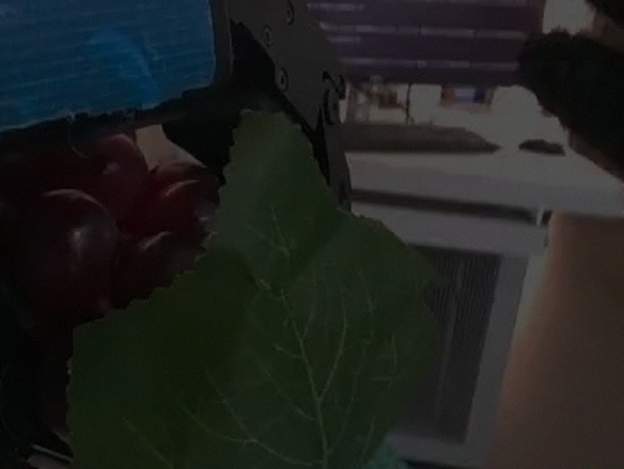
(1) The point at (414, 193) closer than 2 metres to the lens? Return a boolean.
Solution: True
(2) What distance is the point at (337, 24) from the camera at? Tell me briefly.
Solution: 1.31 metres.
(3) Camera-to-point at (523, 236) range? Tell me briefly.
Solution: Maybe 1.22 metres.
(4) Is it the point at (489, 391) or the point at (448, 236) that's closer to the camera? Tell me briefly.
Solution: The point at (448, 236) is nearer.
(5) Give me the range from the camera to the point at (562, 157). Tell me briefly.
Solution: It's roughly 1.36 metres from the lens.
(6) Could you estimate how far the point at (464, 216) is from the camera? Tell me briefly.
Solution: Estimated at 1.23 metres.
